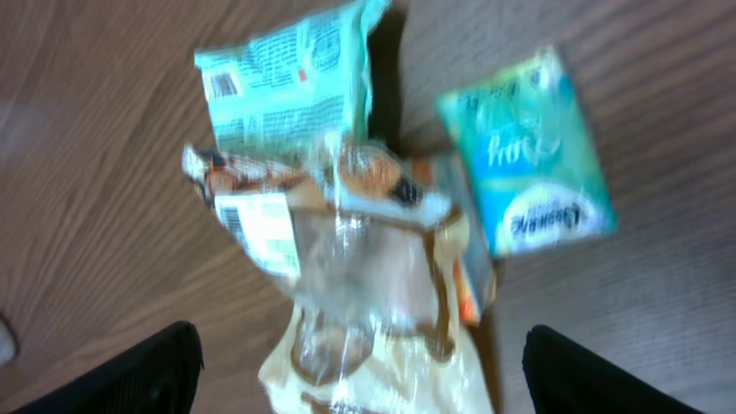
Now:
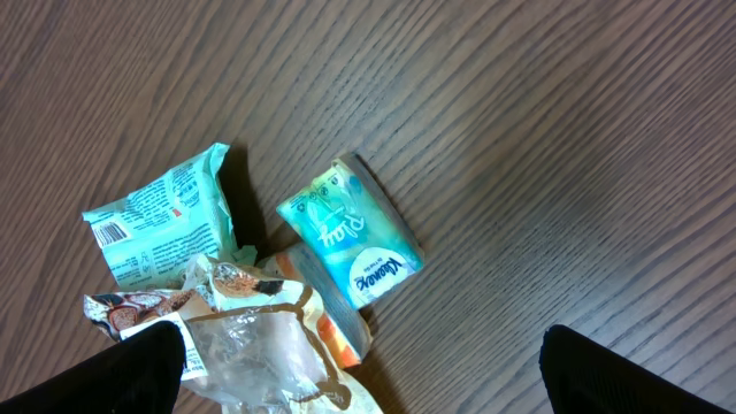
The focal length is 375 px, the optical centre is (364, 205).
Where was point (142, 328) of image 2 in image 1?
[239, 200]
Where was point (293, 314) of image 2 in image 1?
[419, 239]
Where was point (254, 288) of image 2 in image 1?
[388, 191]
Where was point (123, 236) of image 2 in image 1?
[234, 92]
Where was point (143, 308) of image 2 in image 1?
[244, 178]
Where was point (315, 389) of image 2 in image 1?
[410, 328]
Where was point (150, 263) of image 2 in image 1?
[257, 131]
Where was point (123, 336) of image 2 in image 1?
[217, 203]
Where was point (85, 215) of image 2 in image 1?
[198, 57]
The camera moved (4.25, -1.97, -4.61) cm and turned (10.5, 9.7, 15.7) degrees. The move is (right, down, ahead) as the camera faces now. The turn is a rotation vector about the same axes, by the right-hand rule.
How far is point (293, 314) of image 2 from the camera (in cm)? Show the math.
Match in image 1: (419, 239)
Lens distortion: small
Corrected for the turn = (419, 239) rotated by (-10.5, -9.7, -15.7) degrees = (373, 301)
Parallax in x = 373 - 293 = 80 px
Pixels from centre = 373 - 364 = 9 px
Depth = (focal length × move right - pixels from centre × move ahead) / parallax = (375 × 4.25 - 9 × (-4.61)) / 80 = (1593.75 - (-41.49)) / 80 = 1635.24 / 80 = 20.4 cm
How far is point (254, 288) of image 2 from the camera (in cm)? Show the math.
Match in image 1: (388, 191)
Lens distortion: small
Corrected for the turn = (388, 191) rotated by (-10.5, -9.7, -15.7) degrees = (330, 262)
Parallax in x = 330 - 254 = 76 px
Pixels from centre = 330 - 364 = -34 px
Depth = (focal length × move right - pixels from centre × move ahead) / parallax = (375 × 4.25 - (-34) × (-4.61)) / 76 = (1593.75 - 156.74) / 76 = 1437.01 / 76 = 18.9 cm
